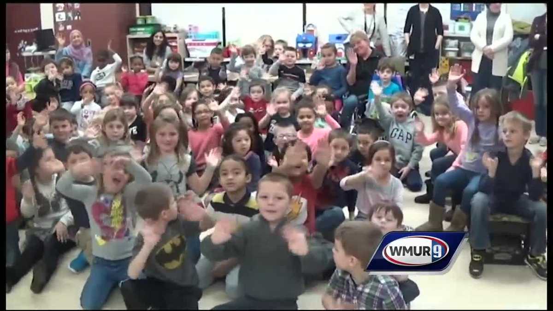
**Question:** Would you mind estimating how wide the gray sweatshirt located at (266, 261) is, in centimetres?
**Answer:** About 36.0 centimetres.

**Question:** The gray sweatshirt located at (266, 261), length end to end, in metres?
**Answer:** It's 0.557 metres long.

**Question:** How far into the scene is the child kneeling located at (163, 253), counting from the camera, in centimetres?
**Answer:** It's about 406.5 centimetres away.

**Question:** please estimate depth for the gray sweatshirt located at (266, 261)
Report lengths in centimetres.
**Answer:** I'd say 399.6 centimetres.

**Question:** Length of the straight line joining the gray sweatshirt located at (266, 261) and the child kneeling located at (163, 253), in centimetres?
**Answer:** The distance is about 46.7 centimetres.

